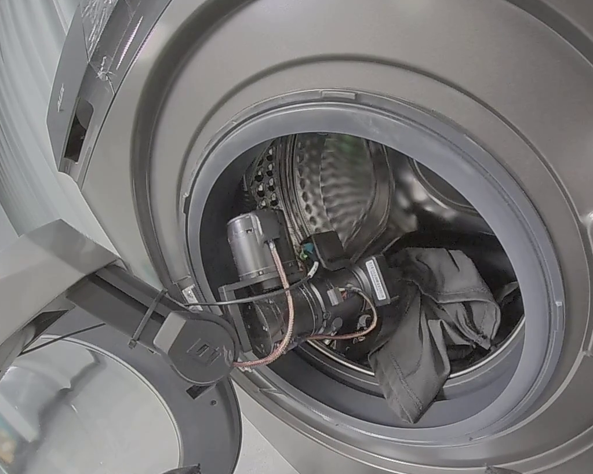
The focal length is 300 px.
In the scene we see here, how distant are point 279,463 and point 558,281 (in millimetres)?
795

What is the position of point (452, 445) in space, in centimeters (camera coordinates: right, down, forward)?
(14.8, 19.3, 21.4)

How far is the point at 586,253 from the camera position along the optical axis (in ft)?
0.355

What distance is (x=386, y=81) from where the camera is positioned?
13.9cm

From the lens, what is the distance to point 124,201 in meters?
0.317

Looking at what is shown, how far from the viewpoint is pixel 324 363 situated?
14.19 inches

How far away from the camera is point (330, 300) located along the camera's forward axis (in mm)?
248

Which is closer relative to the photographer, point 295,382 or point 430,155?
point 430,155

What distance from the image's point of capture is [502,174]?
12.1 centimetres

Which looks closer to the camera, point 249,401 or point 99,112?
point 99,112

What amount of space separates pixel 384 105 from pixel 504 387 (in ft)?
0.724

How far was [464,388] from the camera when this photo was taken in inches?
9.42

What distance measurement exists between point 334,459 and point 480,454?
0.766ft

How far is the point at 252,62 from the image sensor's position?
17.3 centimetres

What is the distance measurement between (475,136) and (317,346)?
12.51 inches

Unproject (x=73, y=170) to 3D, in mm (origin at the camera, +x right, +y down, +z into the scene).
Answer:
(-292, -103, 362)

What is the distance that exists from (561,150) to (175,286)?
37.3cm

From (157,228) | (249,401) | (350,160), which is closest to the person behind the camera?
(157,228)

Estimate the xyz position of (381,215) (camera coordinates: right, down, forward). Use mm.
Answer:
(132, -36, 471)

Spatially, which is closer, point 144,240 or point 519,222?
point 519,222

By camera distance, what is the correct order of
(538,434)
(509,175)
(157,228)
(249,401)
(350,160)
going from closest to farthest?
(509,175) < (538,434) < (157,228) < (249,401) < (350,160)

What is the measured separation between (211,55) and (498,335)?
335 millimetres

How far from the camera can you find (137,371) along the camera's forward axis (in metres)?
0.306
